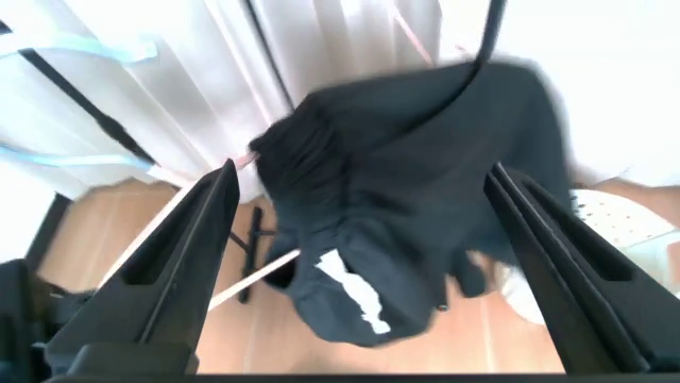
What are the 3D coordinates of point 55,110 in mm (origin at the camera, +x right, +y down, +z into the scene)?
(-882, -259, 1051)

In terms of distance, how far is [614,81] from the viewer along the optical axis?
2.604 feet

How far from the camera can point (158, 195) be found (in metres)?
1.693

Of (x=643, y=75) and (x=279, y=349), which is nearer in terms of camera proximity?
(x=643, y=75)

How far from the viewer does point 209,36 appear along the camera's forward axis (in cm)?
76.3

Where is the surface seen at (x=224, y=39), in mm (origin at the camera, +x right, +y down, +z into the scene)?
(-256, -346, 767)

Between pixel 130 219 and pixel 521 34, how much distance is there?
1.748 meters

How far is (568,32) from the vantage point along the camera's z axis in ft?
2.307

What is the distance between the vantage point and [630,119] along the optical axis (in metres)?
0.918

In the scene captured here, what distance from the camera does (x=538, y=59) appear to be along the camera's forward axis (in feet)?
2.487

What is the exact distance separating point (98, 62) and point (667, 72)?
1.355 metres

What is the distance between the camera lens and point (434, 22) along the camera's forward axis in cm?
69.1

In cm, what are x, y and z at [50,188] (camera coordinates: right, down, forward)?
(-130.8, -1.8, 153.1)

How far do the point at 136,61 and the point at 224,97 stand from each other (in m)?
0.218

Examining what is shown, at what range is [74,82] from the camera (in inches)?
35.59

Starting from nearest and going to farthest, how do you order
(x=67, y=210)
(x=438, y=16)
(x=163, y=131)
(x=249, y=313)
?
(x=438, y=16), (x=163, y=131), (x=249, y=313), (x=67, y=210)

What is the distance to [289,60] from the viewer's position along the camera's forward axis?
0.824 m

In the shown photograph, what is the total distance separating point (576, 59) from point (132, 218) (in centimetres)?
183.2

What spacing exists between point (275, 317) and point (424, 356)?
556mm

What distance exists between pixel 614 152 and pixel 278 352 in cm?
130.1

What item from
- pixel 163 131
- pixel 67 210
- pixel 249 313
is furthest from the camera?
pixel 67 210

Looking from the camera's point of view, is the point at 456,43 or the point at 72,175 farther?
the point at 72,175

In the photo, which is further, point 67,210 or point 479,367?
point 67,210
